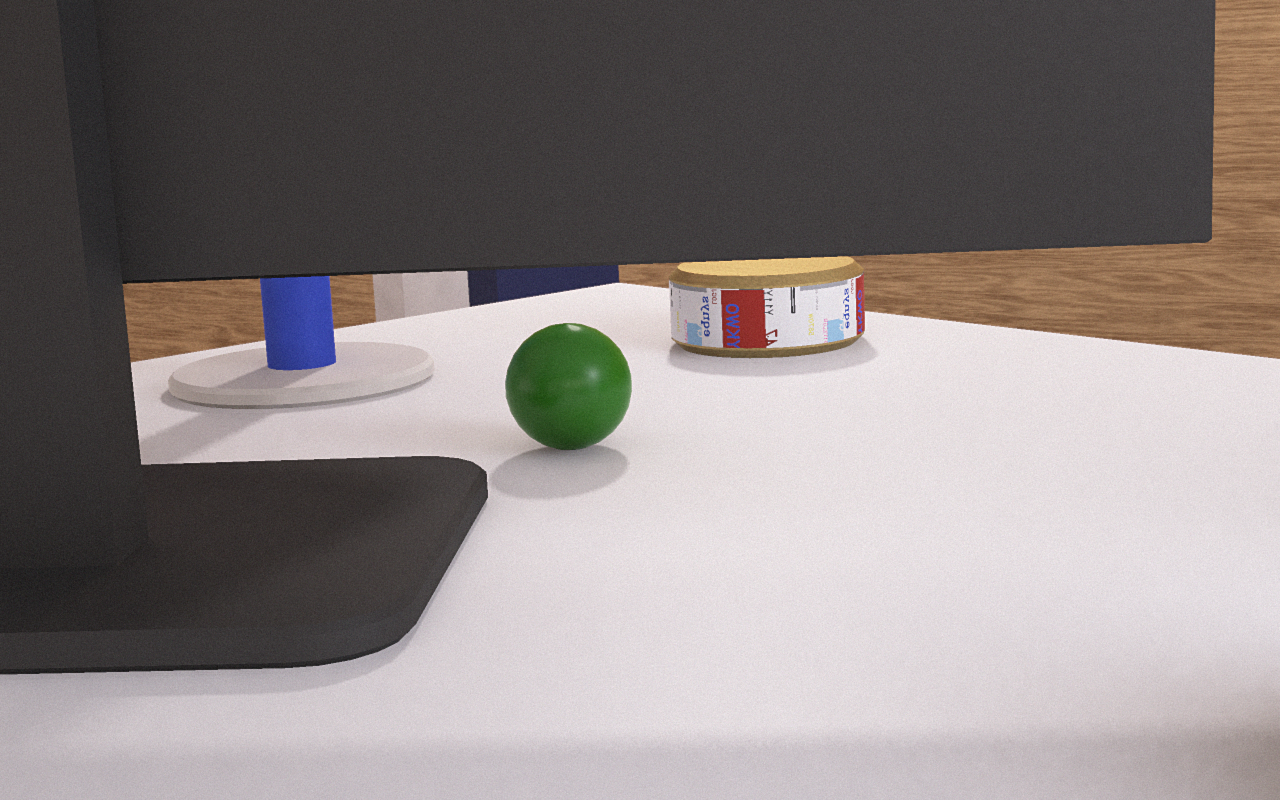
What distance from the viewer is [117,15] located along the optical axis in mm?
471

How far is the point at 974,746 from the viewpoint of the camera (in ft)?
1.169

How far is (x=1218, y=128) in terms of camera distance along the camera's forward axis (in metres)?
3.126

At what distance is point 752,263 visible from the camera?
0.805 metres

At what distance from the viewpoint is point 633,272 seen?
3.821 m

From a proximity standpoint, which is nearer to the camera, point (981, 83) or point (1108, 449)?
point (981, 83)

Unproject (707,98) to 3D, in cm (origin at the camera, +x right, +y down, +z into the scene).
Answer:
(1.7, -7.6, 46.5)

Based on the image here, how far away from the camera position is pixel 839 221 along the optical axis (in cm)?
47.0

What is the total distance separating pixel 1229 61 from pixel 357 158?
287.3 cm

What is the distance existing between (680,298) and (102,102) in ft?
1.157

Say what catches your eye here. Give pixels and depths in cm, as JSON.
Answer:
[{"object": "ball", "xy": [568, 386], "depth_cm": 59.9}]

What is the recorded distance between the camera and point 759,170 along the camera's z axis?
1.536 ft

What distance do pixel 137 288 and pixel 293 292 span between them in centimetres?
405.3

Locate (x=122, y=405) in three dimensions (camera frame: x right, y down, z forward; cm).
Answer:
(-13.5, 0.1, 48.0)

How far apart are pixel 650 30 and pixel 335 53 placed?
0.265 feet

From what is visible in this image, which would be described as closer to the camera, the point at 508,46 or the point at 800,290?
the point at 508,46

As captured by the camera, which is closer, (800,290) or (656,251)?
(656,251)

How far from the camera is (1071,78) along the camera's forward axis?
45.9cm
